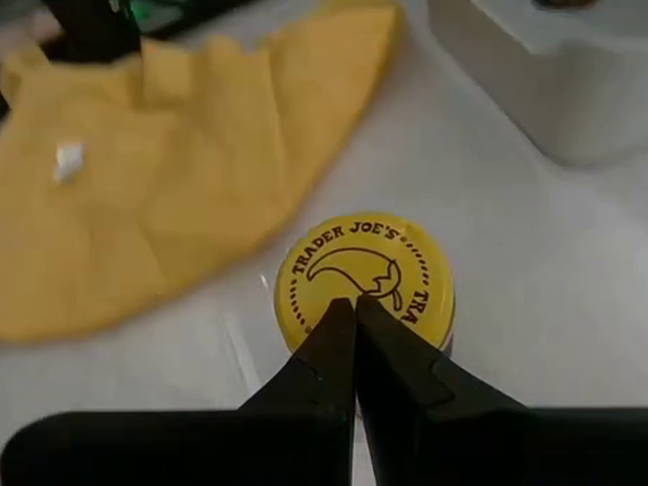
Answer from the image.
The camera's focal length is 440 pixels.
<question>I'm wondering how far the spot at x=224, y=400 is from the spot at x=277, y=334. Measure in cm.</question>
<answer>3.9 centimeters.</answer>
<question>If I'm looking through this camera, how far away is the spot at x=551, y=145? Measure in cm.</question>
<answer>23.6 centimeters.</answer>
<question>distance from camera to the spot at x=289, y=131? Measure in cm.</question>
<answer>25.9 centimeters.</answer>
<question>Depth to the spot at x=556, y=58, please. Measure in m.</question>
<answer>0.218 meters.</answer>
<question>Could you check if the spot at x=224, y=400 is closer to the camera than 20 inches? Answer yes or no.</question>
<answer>Yes.</answer>
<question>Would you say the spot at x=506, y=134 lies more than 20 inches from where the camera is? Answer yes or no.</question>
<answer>No.</answer>
